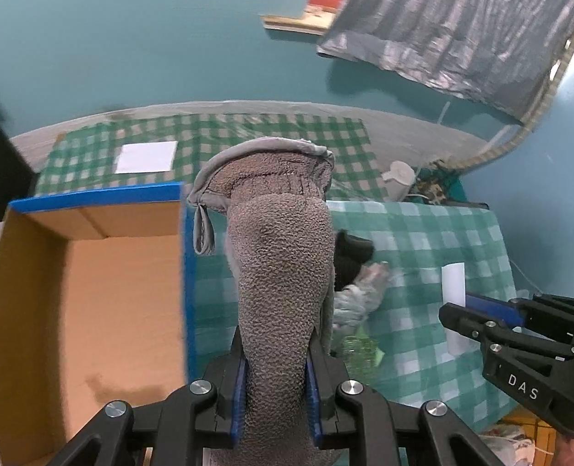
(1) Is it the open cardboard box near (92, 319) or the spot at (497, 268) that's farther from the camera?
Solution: The spot at (497, 268) is further away.
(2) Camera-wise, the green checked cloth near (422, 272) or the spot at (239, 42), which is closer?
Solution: It looks like the green checked cloth near (422, 272) is nearer.
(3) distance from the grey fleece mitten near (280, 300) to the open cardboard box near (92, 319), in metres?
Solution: Estimated: 0.297 m.
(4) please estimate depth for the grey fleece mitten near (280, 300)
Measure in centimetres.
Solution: Around 10.1 cm.
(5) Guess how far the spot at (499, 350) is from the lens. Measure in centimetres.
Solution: That's 10.4 cm.
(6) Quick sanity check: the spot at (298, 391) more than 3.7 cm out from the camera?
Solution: yes
